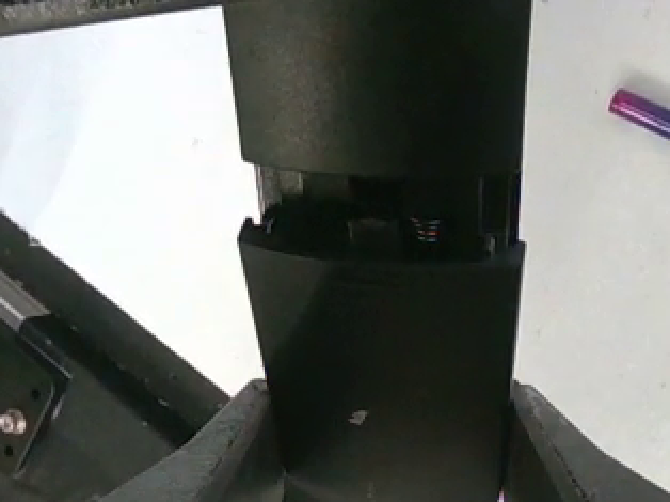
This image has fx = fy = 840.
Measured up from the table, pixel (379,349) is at 0.24 m.
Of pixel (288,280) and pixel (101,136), pixel (101,136) is lower.
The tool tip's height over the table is 0.21 m.
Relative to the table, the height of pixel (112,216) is 0.00 m.
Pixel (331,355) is 0.24 m above the table.
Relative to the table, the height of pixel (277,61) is 0.26 m.
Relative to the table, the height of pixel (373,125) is 0.25 m.
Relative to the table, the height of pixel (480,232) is 0.24 m.
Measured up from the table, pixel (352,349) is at 0.24 m.
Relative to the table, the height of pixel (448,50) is 0.25 m.
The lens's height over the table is 0.35 m.
